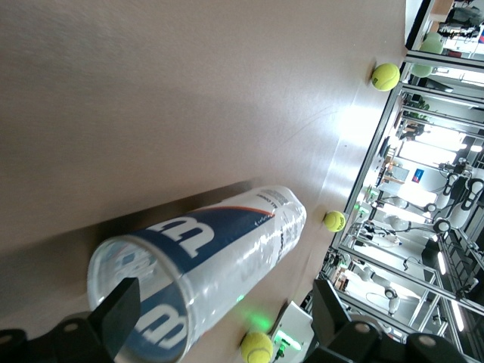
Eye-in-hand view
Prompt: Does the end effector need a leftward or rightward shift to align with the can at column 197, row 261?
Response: left

